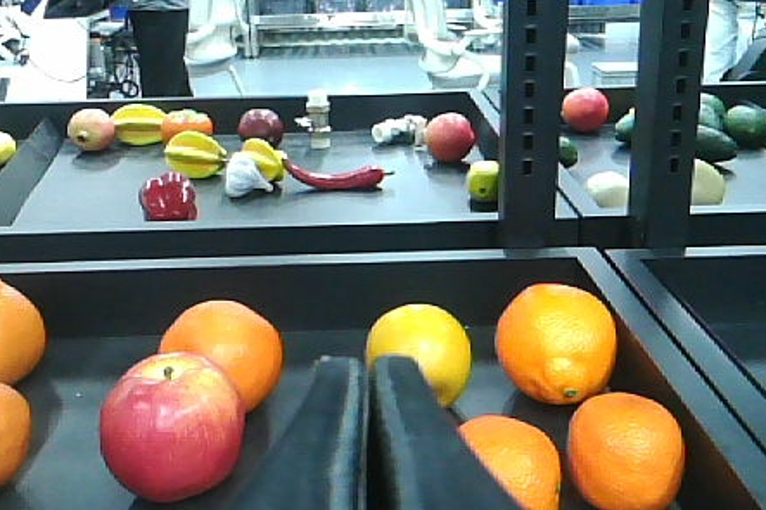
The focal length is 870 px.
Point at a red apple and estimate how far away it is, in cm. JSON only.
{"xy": [173, 415], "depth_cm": 57.1}
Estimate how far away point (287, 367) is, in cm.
78.7
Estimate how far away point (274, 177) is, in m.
1.28
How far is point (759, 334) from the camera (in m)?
0.82
